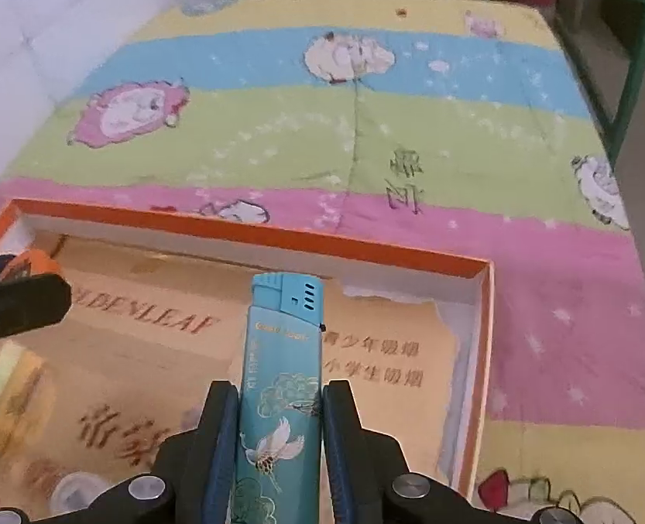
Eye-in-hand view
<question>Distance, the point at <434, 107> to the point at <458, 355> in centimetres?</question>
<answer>~21.6 centimeters</answer>
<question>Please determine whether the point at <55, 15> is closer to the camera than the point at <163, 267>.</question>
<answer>No</answer>
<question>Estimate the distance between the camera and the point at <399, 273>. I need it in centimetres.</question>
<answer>~23.0 centimeters</answer>
